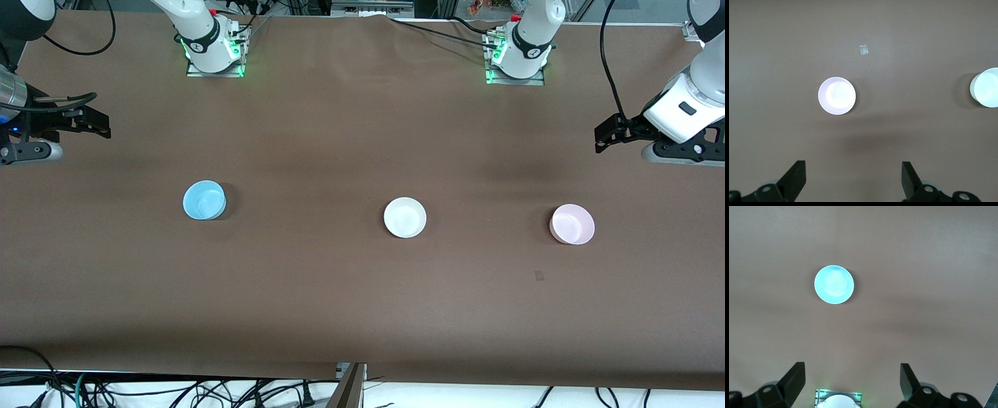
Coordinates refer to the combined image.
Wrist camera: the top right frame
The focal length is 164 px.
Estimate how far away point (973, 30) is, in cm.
50.5
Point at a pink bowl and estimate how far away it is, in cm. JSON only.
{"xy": [837, 95], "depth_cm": 55.5}
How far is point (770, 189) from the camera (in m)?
0.103
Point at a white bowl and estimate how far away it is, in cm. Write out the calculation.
Pixel: (986, 87)
Edges: (983, 71), (983, 105)
Size in pixels = 105 - 71 = 34 px
Real size: about 10.8 cm
Depth = focal length * real size / size in pixels = 164 * 10.8 / 34 = 52.1 cm
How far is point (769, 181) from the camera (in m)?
0.613
